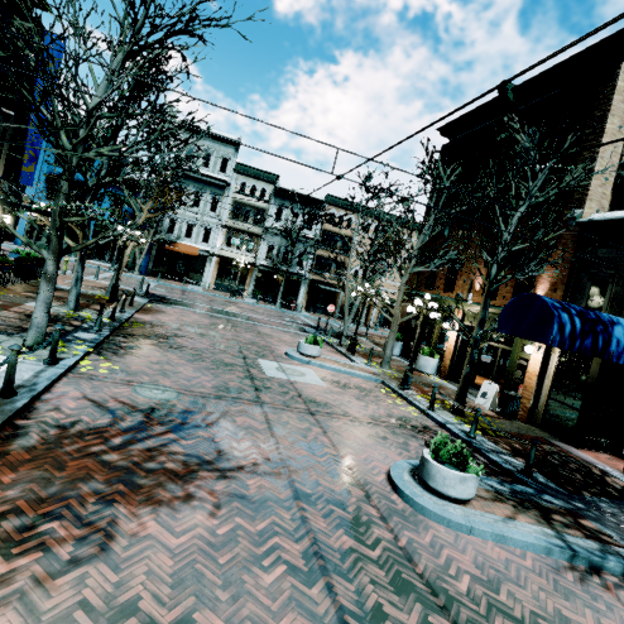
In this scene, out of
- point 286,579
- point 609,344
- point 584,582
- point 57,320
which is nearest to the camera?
point 286,579

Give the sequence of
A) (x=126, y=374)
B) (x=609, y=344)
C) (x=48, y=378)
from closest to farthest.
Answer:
(x=48, y=378), (x=126, y=374), (x=609, y=344)

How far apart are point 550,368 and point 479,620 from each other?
11.9 metres

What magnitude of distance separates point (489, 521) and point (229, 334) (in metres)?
13.5

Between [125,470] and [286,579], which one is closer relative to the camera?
[286,579]

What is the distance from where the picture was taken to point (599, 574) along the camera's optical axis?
20.9 ft

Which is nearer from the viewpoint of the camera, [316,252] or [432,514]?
[432,514]

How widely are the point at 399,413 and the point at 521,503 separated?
4.72m

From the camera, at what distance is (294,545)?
5209 millimetres

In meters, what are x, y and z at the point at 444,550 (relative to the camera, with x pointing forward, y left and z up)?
(5.94, -1.87, -3.35)

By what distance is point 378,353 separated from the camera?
924 inches

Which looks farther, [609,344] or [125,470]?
[609,344]

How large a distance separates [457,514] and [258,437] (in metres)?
3.75

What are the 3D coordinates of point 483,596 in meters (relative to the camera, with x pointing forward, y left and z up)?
(5.17, -2.09, -3.47)

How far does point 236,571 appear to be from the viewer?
4540mm

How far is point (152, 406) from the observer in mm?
8285

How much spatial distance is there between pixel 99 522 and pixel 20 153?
1345 centimetres

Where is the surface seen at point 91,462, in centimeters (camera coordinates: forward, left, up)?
(581, 310, -211)

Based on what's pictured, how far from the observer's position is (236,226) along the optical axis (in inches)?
1505

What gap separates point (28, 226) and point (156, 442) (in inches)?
1396

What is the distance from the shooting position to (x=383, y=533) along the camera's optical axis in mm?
5952

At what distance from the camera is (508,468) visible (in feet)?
31.4

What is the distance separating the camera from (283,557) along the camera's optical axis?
16.2ft
